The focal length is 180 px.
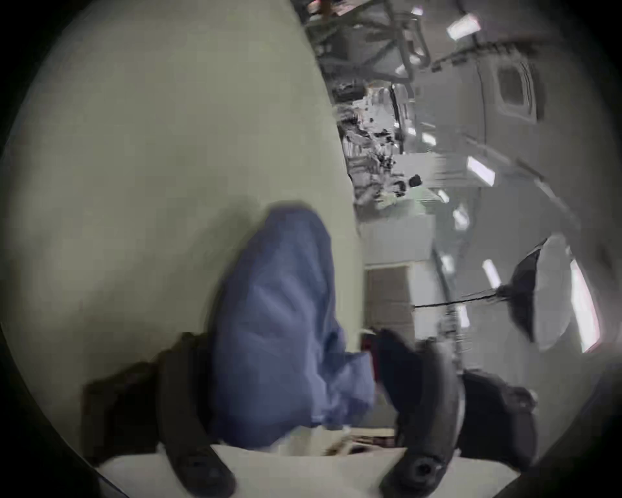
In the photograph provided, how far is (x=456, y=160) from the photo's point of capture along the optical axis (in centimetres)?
420.6

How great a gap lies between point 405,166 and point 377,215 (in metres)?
2.96

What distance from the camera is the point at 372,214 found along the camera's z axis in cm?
337.0

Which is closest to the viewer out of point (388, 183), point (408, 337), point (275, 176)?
point (275, 176)

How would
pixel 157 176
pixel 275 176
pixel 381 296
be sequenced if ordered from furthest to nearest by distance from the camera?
pixel 381 296
pixel 275 176
pixel 157 176

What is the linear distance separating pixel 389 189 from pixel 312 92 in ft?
8.82

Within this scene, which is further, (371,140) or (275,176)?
(371,140)

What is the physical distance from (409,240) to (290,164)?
137.58 inches

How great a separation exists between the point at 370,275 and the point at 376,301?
0.778 ft

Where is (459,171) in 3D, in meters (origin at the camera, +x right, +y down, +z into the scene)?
(4.786, -2.515, 4.333)

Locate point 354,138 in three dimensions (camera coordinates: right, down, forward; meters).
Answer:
(0.835, -2.151, 3.100)

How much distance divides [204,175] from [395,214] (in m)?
3.57

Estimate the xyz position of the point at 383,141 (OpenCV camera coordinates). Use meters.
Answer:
(1.333, -2.004, 2.878)

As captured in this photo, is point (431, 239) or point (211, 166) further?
point (431, 239)

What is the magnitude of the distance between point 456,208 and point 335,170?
750.5cm

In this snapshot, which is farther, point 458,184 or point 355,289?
point 458,184

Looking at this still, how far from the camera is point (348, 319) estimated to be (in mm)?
537

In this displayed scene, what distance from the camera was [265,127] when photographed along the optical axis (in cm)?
15.0

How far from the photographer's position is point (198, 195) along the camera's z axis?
0.277 feet

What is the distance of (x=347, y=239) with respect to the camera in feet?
2.02

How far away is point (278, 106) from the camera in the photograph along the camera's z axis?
6.95 inches

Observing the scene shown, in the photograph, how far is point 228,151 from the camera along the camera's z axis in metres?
0.11

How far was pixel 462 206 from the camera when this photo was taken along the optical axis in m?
5.33
